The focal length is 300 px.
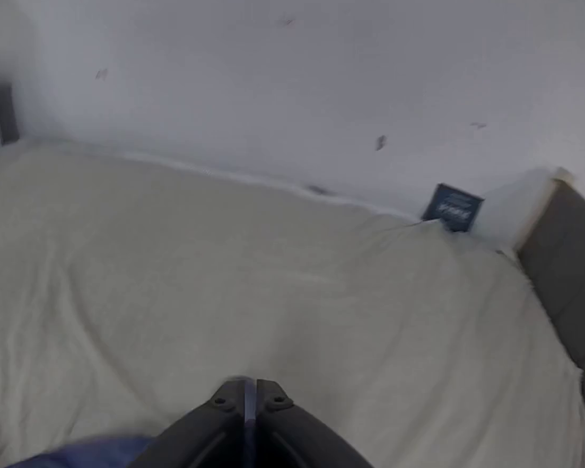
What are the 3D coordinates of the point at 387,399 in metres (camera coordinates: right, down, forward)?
(0.148, 0.239, 0.388)

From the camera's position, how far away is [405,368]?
438mm

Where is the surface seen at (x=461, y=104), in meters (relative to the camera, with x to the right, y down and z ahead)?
(0.493, -0.375, 0.741)

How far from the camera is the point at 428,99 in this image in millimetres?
757

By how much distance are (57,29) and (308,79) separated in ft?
3.228

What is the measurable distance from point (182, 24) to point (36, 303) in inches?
33.26

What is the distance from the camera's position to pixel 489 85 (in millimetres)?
689

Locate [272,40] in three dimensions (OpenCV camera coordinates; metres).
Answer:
(-0.039, -0.544, 0.739)

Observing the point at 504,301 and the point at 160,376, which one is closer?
the point at 160,376

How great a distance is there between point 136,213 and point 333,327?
48.8 centimetres

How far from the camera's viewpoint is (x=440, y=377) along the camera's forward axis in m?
0.429

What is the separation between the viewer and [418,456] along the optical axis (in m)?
0.320

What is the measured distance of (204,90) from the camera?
84.0 centimetres

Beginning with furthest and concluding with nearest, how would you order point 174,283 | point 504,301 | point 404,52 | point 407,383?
1. point 404,52
2. point 504,301
3. point 174,283
4. point 407,383

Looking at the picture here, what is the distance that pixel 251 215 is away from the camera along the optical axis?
2.297 feet

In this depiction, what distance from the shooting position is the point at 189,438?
65 millimetres

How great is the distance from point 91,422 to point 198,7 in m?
1.007

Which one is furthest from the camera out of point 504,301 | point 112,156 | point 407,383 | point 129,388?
point 112,156

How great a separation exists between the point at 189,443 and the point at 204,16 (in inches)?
38.56

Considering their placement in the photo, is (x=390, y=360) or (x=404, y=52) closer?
(x=390, y=360)

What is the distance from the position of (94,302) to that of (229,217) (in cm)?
35.6

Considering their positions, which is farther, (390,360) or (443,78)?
(443,78)

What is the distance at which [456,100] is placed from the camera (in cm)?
73.9
